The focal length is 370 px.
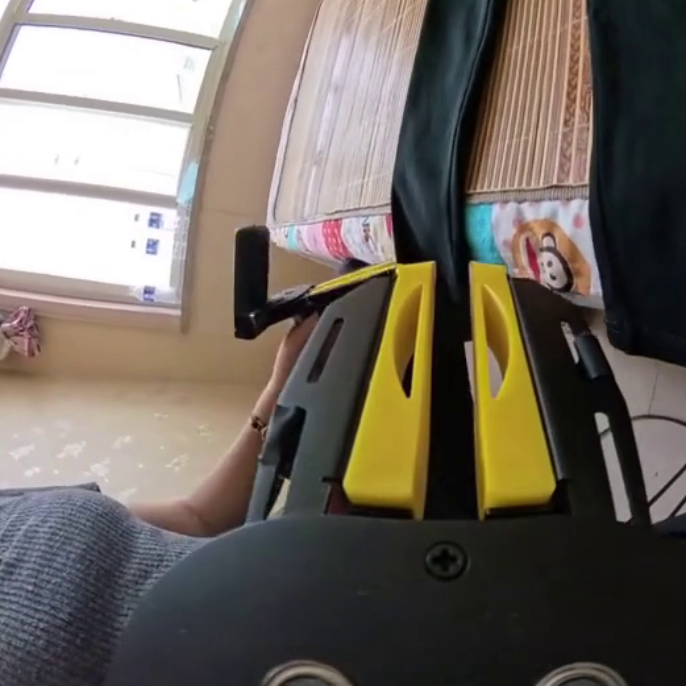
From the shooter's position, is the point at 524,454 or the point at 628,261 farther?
the point at 628,261

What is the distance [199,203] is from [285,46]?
0.706 m

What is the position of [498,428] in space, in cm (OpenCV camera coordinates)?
(3.0, 1.8, 6.8)

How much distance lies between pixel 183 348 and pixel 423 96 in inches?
54.19

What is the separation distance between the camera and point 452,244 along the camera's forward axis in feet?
0.835

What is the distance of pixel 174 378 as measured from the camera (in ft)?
4.790

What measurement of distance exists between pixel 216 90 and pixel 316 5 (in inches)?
21.89

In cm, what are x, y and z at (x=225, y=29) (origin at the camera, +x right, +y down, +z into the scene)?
(-60.5, -127.7, 121.3)

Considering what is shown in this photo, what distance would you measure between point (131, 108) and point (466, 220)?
64.50 inches

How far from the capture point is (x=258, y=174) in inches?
52.33

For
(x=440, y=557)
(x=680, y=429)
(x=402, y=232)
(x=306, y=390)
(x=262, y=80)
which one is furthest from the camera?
(x=262, y=80)

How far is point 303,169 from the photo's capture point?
72.5 cm

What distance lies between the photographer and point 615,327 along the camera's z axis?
0.159 metres

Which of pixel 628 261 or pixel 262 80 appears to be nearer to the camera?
pixel 628 261

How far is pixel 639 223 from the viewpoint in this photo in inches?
4.93

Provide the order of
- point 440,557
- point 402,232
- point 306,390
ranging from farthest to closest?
point 402,232 > point 306,390 > point 440,557

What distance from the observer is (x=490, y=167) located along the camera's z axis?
0.219 metres

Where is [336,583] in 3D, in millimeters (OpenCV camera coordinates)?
(-3, 35, 50)

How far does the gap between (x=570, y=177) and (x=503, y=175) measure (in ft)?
0.183

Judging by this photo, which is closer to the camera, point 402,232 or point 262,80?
point 402,232

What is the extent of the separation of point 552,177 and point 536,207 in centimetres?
2.1

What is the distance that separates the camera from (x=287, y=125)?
0.935 m

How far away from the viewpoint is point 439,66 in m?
0.262
